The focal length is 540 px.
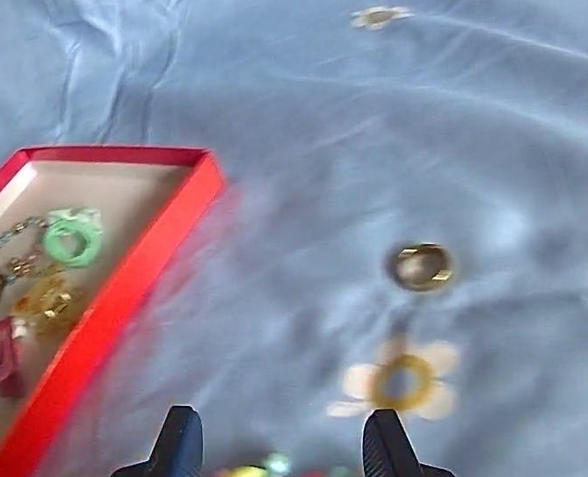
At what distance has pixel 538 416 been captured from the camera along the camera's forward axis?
0.164m

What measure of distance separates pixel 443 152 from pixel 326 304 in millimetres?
102

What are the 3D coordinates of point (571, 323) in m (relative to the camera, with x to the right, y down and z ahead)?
(0.106, 0.031, 0.185)

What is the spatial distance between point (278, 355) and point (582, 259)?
136mm

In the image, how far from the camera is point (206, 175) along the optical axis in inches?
12.31

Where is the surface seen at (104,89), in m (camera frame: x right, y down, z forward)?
(-0.191, -0.155, 0.513)

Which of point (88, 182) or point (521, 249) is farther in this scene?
point (88, 182)

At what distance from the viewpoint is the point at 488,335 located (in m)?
0.197

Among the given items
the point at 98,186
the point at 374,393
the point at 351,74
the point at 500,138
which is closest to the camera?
the point at 374,393

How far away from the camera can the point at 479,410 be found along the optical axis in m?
0.175

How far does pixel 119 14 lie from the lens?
20.01 inches

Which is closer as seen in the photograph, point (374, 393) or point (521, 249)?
point (374, 393)

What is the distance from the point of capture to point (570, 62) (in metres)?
0.275

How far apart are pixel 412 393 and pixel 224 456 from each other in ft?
0.247

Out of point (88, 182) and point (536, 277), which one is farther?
point (88, 182)

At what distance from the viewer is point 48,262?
33.3cm

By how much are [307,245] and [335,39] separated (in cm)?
20.3

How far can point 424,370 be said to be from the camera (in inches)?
7.76

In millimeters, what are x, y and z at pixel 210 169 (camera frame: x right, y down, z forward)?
(-49, -41, 316)

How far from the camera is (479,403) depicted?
17.7 cm

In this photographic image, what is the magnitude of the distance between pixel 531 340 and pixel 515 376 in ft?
0.055

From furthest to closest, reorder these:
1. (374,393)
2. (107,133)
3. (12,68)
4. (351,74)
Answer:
(12,68) → (107,133) → (351,74) → (374,393)

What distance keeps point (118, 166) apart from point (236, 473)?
0.843 feet
